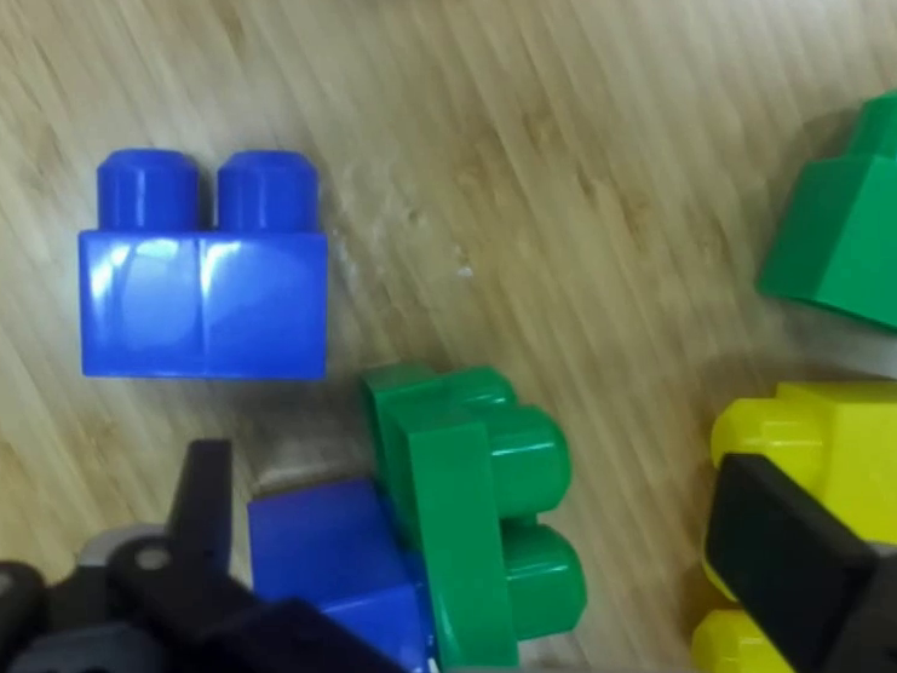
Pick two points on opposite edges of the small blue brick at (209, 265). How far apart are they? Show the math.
Physical size ≈ 6.1 cm
Opposite edges: (79, 265), (327, 265)
Size in pixels = 327 − 79 = 248 px
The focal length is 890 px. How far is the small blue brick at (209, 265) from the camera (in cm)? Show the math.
Depth = focal length × physical size / size in pixels = 890 × 6.1 / 248 = 21.9 cm
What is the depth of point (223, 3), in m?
0.24
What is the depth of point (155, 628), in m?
0.10
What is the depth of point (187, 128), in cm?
24.8
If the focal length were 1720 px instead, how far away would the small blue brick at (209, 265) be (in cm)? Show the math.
Depth = focal length × physical size / size in pixels = 1720 × 6.1 / 248 = 42.3 cm
